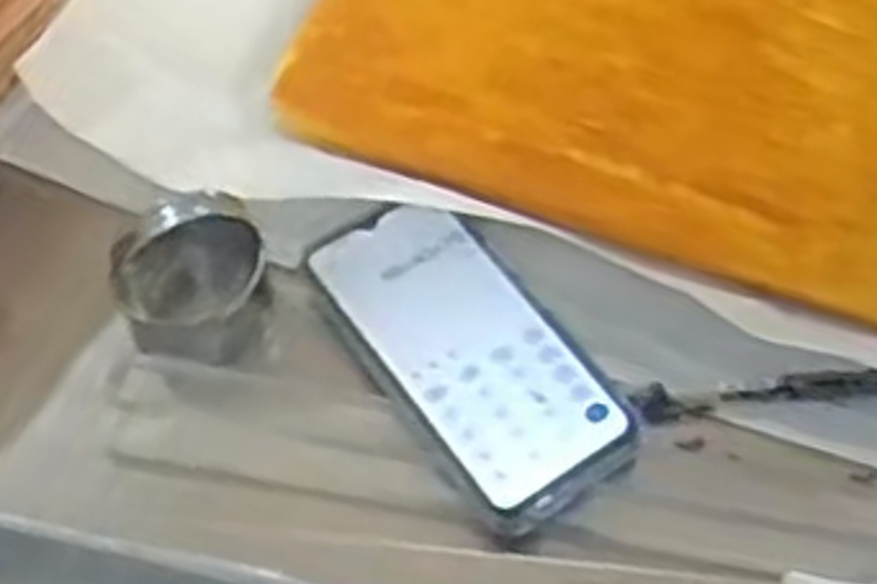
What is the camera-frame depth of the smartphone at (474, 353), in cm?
63.9
